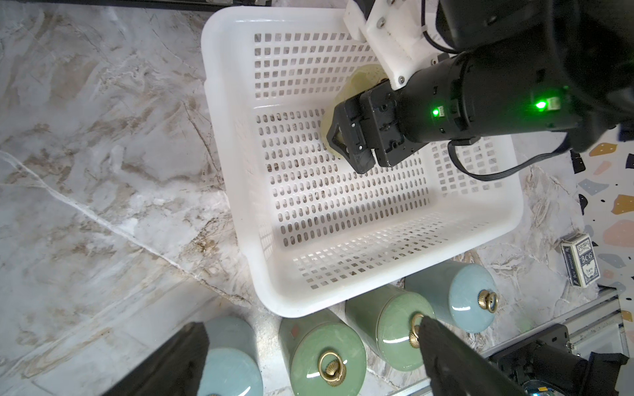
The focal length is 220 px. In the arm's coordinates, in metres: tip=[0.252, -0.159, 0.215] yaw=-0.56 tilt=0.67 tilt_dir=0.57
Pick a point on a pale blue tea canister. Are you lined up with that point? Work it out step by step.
Pale blue tea canister: at (459, 287)
Spot straight below the gripper: (275, 281)
Gap right in the picture ≈ 0.224 m
Gap up in the picture ≈ -0.022 m
Picture right, in the arm's axes = (cos(yaw), sin(yaw)) = (cos(-0.56), sin(-0.56)) = (0.847, -0.531)
Picture up, in the arm's axes = (-sin(yaw), cos(yaw)) = (0.531, 0.847)
Move = gap right × picture right + gap up × picture up = 0.224 × (0.847, -0.531) + (-0.022) × (0.531, 0.847) = (0.178, -0.138) m
Goal = tip + move = (0.252, -0.159) + (0.178, -0.138) = (0.430, -0.297) m
Length of the move = √(0.178² + (-0.138)²) = 0.225 m
Lined up (within 0.02 m)? 0.225 ≥ 0.02, so no
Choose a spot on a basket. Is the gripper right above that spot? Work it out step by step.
Basket: at (335, 231)
Spot straight below the gripper: (275, 281)
Gap right in the picture ≈ 0.100 m
Gap up in the picture ≈ 0.042 m
Picture right, in the arm's axes = (cos(yaw), sin(yaw)) = (cos(-0.56), sin(-0.56)) = (0.847, -0.531)
Picture up, in the arm's axes = (-sin(yaw), cos(yaw)) = (0.531, 0.847)
Move = gap right × picture right + gap up × picture up = 0.100 × (0.847, -0.531) + 0.042 × (0.531, 0.847) = (0.107, -0.018) m
Goal = tip + move = (0.252, -0.159) + (0.107, -0.018) = (0.359, -0.177) m
Length of the move = √(0.107² + (-0.018)²) = 0.109 m
Lined up (within 0.02 m)? 0.109 ≥ 0.02, so no
